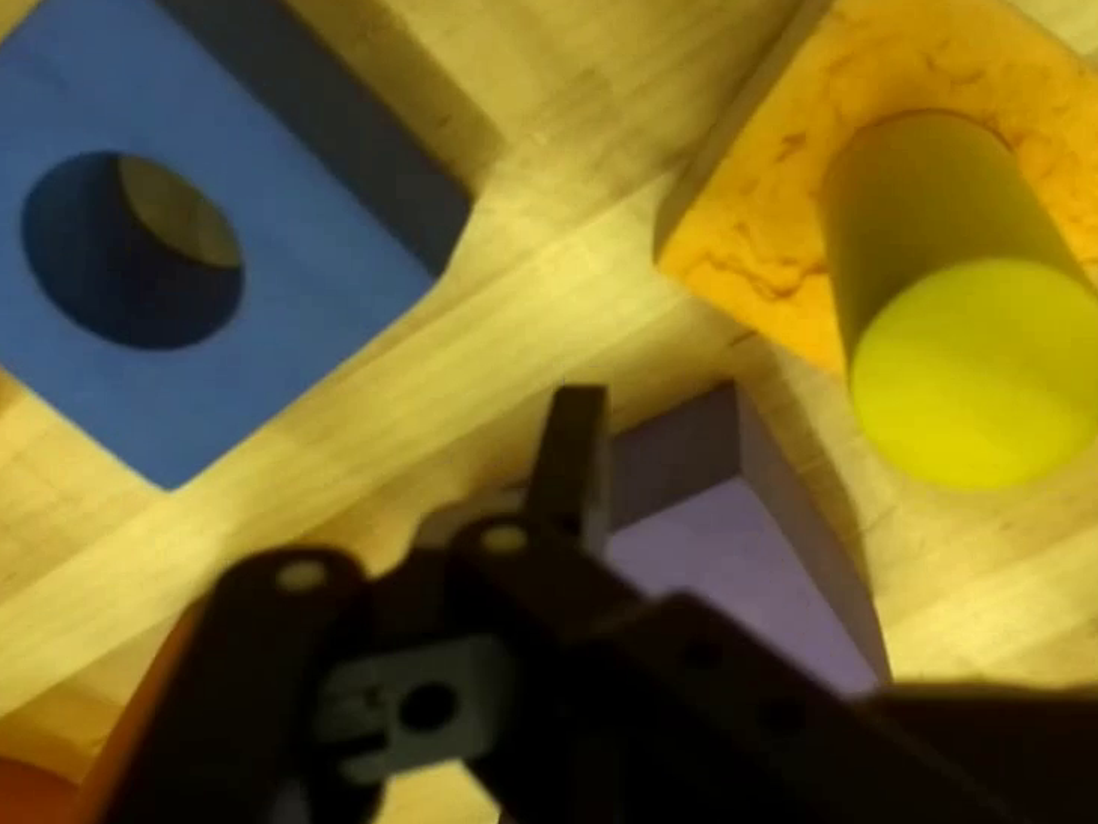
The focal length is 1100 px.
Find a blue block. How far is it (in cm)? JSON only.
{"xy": [309, 264], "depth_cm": 19.1}
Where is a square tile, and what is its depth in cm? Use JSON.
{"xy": [936, 38], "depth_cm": 18.9}
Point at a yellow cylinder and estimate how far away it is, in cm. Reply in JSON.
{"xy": [984, 375], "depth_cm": 15.0}
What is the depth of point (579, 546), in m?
0.121
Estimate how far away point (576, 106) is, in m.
0.217
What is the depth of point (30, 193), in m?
0.186
